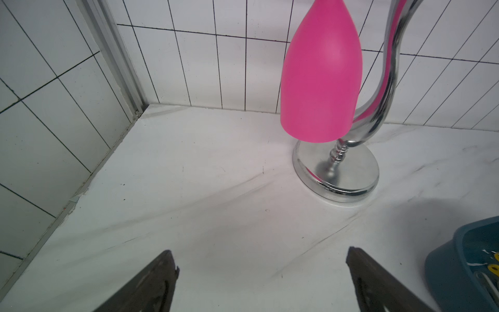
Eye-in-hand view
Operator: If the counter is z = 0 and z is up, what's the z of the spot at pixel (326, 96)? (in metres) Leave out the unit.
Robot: 0.155
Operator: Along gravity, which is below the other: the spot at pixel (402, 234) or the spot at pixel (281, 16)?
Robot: spot at pixel (402, 234)
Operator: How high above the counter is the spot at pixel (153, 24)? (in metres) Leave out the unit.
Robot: 0.138
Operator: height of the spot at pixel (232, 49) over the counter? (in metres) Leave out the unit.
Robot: 0.113
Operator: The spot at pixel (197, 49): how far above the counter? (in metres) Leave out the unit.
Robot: 0.107
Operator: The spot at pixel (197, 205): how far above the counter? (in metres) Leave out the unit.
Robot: 0.000
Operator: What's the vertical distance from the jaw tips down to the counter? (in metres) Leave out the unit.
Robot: 0.127
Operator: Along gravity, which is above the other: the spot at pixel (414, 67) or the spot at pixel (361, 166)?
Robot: spot at pixel (414, 67)
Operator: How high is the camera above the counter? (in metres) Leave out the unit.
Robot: 0.231
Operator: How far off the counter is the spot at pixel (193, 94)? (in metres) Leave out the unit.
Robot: 0.022
